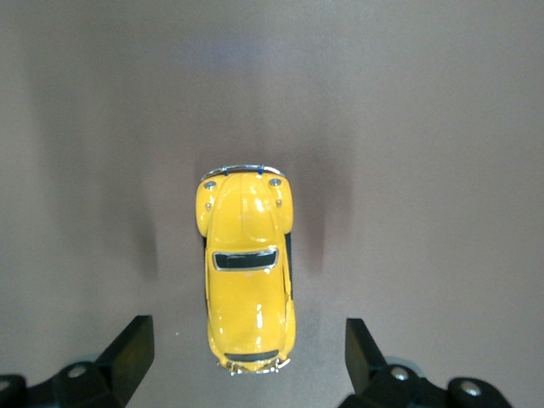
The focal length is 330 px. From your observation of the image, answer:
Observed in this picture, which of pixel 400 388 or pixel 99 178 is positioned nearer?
pixel 400 388

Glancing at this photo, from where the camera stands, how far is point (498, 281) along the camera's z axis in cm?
19.2

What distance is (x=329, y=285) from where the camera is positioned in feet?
0.61

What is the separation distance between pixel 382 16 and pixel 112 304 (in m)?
0.21

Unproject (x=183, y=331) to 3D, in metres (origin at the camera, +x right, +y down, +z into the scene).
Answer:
(-0.052, 0.072, 0.187)

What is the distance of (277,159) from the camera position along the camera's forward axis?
17.2 centimetres

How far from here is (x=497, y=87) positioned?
0.17 meters

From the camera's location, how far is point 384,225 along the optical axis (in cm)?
18.2

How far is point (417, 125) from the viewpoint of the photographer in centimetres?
17.3

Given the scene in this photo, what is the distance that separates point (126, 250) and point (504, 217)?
211 mm

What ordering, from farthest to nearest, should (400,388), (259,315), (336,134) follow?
(336,134)
(259,315)
(400,388)

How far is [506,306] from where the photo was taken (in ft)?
0.64

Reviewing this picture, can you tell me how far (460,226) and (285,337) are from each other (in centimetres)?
11.5

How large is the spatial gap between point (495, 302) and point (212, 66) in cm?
20.9

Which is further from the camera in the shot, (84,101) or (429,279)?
(429,279)

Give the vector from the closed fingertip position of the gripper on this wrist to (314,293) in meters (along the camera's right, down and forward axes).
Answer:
(0.034, -0.009, 0.023)

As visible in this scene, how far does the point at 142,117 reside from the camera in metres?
0.16

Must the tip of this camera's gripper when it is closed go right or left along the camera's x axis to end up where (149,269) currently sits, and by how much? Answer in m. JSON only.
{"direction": "left", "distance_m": 0.057}

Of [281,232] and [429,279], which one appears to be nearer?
[281,232]

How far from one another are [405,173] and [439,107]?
3.8cm

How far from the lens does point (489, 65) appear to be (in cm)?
16.9

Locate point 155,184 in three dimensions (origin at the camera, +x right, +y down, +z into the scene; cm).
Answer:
(-6.1, -1.1, 17.1)

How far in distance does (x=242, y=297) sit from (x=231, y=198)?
0.147ft

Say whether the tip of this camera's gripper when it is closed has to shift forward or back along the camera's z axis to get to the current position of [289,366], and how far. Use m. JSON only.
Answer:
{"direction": "forward", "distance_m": 0.031}

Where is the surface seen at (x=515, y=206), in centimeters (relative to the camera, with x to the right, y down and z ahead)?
(13.6, 0.1, 18.4)

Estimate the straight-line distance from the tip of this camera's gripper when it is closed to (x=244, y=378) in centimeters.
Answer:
5.4

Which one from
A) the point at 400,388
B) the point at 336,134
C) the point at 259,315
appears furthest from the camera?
the point at 336,134
